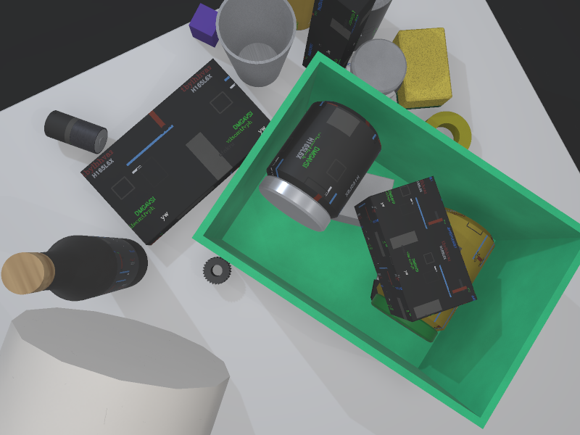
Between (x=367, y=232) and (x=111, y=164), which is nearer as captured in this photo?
(x=367, y=232)

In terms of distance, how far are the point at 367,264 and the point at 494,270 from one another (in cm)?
14.5

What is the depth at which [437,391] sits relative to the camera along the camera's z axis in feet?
1.32

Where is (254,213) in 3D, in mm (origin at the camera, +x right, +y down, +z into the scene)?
(-44, -5, 571)

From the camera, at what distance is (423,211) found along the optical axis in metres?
0.42

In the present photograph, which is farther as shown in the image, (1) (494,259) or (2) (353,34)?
(1) (494,259)

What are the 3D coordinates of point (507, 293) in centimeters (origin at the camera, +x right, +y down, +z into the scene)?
(22.5, 7.9, 48.3)

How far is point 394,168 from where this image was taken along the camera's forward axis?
1.855 ft

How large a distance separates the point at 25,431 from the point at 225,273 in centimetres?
36.9

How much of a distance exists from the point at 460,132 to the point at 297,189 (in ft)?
0.89

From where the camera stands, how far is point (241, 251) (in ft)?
1.86

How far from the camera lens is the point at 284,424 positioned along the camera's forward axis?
0.56m

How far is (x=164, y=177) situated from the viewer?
546mm

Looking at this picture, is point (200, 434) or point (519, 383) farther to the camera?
point (519, 383)

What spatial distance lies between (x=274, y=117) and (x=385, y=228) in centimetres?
14.0

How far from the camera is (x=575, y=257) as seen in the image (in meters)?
0.42

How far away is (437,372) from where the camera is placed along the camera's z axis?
518mm
